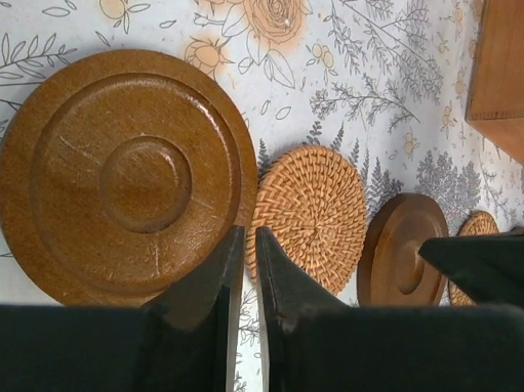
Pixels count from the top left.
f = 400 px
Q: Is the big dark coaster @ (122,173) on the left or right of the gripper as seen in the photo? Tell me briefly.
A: Left for the big dark coaster @ (122,173).
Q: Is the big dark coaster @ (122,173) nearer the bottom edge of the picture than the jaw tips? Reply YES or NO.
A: NO.
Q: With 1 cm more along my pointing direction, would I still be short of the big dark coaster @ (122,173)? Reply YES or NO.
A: YES.
